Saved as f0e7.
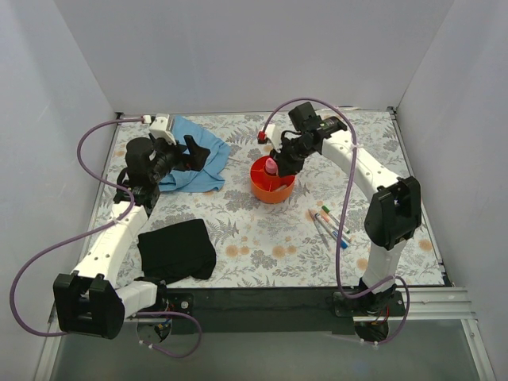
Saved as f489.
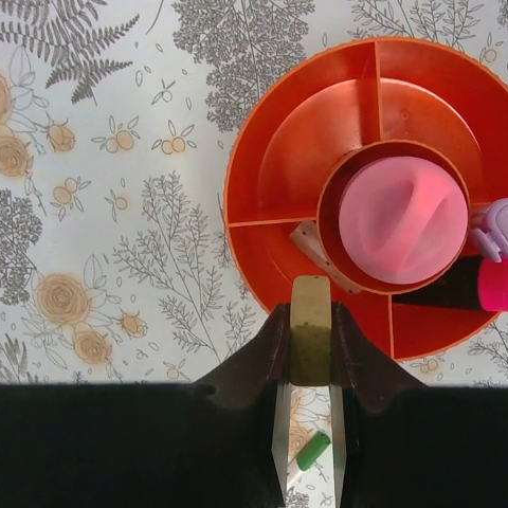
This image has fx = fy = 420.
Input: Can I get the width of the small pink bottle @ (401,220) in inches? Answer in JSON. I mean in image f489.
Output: {"estimate_in": 1.6}
